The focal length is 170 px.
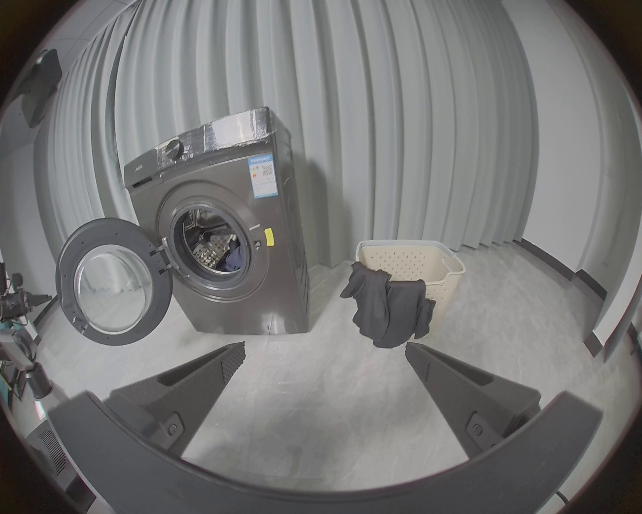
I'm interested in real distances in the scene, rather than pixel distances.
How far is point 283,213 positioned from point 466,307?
100.4cm

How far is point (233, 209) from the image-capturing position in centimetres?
47.5

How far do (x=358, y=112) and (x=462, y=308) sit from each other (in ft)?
3.896

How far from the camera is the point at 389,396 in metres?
0.472

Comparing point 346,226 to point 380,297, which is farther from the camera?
point 346,226

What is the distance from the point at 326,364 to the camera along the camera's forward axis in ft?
2.009

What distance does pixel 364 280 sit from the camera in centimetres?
51.9

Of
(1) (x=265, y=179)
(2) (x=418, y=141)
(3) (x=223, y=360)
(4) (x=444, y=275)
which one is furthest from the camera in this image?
(2) (x=418, y=141)

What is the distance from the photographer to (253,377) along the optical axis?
1.865ft

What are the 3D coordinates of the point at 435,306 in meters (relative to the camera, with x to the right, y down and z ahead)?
(0.412, 0.181, 0.552)

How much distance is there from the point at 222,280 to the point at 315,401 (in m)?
0.552

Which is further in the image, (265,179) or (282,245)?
(282,245)

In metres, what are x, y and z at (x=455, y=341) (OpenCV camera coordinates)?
(0.585, 0.373, 0.600)

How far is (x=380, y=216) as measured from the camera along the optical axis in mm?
1099

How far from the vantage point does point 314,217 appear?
43.24 inches

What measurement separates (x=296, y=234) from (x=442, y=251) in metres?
0.608

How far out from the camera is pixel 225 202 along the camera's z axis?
1.514 ft

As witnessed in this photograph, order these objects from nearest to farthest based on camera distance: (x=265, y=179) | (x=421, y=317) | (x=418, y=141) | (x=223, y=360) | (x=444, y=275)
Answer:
(x=223, y=360) < (x=265, y=179) < (x=421, y=317) < (x=444, y=275) < (x=418, y=141)

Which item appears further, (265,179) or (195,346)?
(195,346)

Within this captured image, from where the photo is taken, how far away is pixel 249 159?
40.1cm

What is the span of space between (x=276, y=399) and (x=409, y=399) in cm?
46.2

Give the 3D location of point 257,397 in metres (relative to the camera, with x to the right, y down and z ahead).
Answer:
(-0.234, 0.510, 0.500)

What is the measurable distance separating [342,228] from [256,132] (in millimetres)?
852
